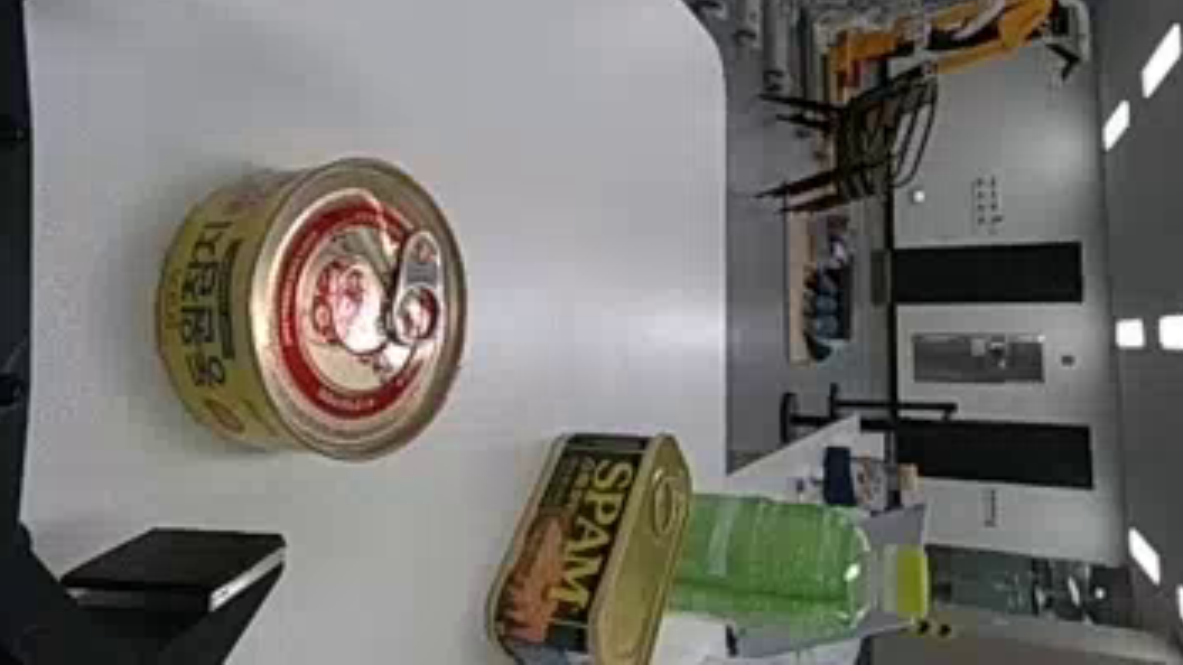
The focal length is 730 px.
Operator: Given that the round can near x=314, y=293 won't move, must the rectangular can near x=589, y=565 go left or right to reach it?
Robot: left
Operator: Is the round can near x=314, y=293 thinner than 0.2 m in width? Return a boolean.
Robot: true
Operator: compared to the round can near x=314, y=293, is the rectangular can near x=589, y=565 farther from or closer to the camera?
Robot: farther
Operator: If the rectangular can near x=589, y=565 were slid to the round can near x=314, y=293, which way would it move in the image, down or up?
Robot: up
